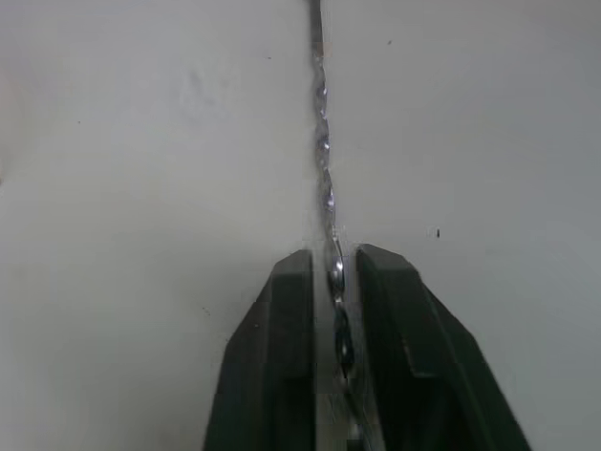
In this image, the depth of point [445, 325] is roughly 6.8 cm.
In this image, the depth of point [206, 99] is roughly 13.5 cm.
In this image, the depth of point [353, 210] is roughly 10.8 cm.
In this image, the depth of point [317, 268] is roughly 10.0 cm.
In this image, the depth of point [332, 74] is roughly 12.8 cm.
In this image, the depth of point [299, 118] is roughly 12.4 cm.
